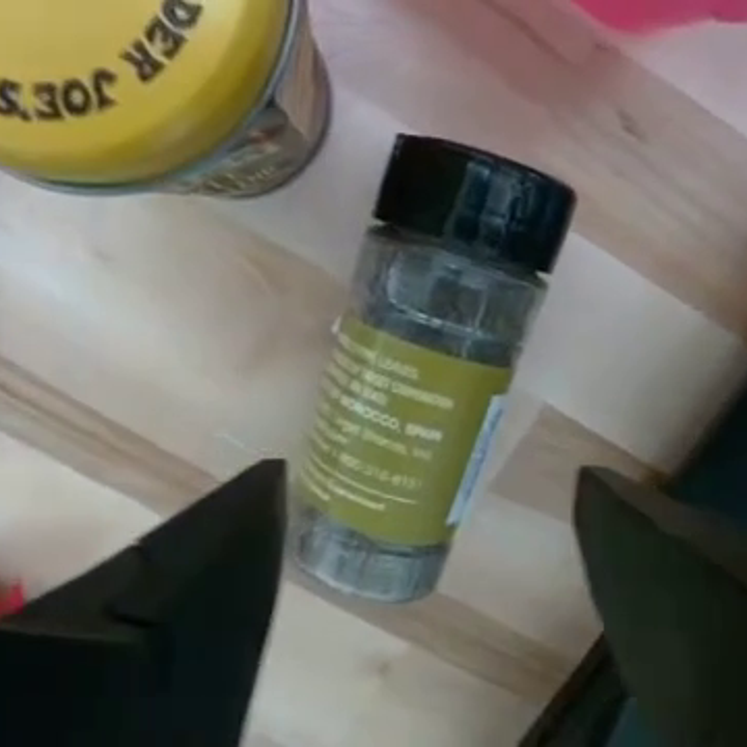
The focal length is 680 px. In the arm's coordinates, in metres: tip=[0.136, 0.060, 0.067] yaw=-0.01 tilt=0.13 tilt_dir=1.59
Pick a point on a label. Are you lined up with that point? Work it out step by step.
Label: at (397, 434)
Going straight down, the gripper lands at: (427, 440)
Error right in the image ~ -0.006 m
Error up in the image ~ 0.001 m
Image right, in the arm's axes = (cos(yaw), sin(yaw)) = (cos(-0.01), sin(-0.01)) = (1.000, -0.010)
Image up, in the arm's axes = (-sin(yaw), cos(yaw)) = (0.010, 1.000)
Move = error right * image right + error up * image up = -0.006 * (1.000, -0.010) + 0.001 * (0.010, 1.000) = (-0.006, 0.001) m
Target = tip + move = (0.136, 0.060) + (-0.006, 0.001) = (0.130, 0.061) m
Distance to move = sqrt((-0.006)**2 + 0.001**2) = 0.006 m
Lined up (within 0.02 m)? 0.006 < 0.02, so yes
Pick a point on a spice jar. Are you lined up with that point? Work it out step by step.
Spice jar: at (465, 237)
Going straight down, the gripper lands at: (427, 440)
Error right in the image ~ 0.007 m
Error up in the image ~ 0.040 m
Image right, in the arm's axes = (cos(yaw), sin(yaw)) = (cos(-0.01), sin(-0.01)) = (1.000, -0.010)
Image up, in the arm's axes = (-sin(yaw), cos(yaw)) = (0.010, 1.000)
Move = error right * image right + error up * image up = 0.007 * (1.000, -0.010) + 0.040 * (0.010, 1.000) = (0.007, 0.040) m
Target = tip + move = (0.136, 0.060) + (0.007, 0.040) = (0.143, 0.100) m
Distance to move = sqrt(0.007**2 + 0.040**2) = 0.041 m
Lined up (within 0.02 m)? 0.041 >= 0.02, so no
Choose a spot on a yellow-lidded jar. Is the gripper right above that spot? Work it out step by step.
Yellow-lidded jar: at (119, 94)
Going straight down, the gripper lands at: (427, 440)
Error right in the image ~ -0.035 m
Error up in the image ~ 0.055 m
Image right, in the arm's axes = (cos(yaw), sin(yaw)) = (cos(-0.01), sin(-0.01)) = (1.000, -0.010)
Image up, in the arm's axes = (-sin(yaw), cos(yaw)) = (0.010, 1.000)
Move = error right * image right + error up * image up = -0.035 * (1.000, -0.010) + 0.055 * (0.010, 1.000) = (-0.034, 0.055) m
Target = tip + move = (0.136, 0.060) + (-0.034, 0.055) = (0.102, 0.115) m
Distance to move = sqrt((-0.034)**2 + 0.055**2) = 0.065 m
Lined up (within 0.02 m)? 0.065 >= 0.02, so no
